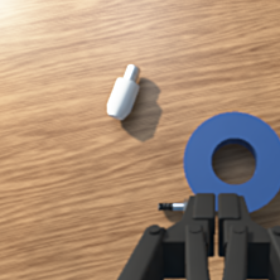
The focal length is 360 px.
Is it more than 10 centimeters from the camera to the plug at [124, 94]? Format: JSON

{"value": true}

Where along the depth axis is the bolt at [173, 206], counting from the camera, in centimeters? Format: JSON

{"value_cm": 25.1}

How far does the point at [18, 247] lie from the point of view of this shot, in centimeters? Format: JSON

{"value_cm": 27.5}

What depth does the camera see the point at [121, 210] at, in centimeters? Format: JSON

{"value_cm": 26.5}

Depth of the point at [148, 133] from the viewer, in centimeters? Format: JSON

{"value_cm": 27.4}

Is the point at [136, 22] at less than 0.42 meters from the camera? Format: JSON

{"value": true}

